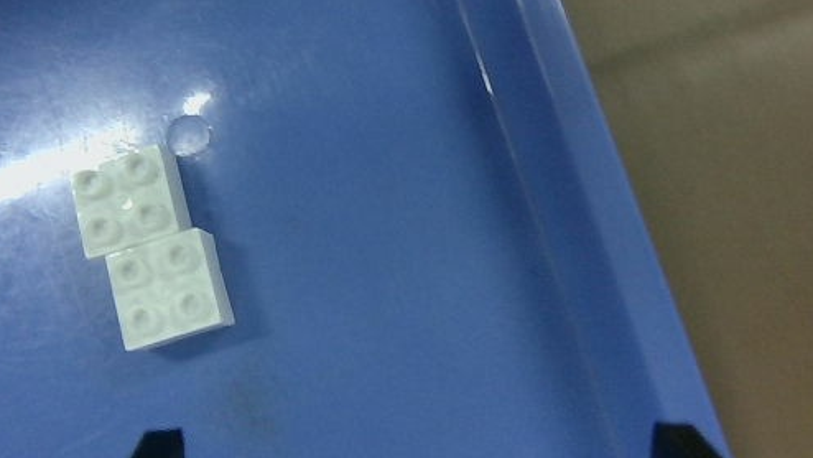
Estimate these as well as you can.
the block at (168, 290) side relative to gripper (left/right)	Left.
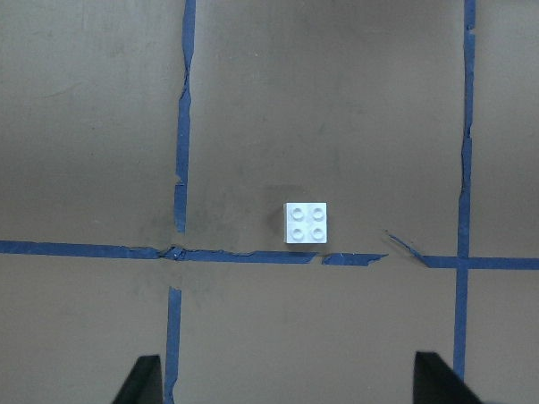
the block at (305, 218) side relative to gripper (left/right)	Right.
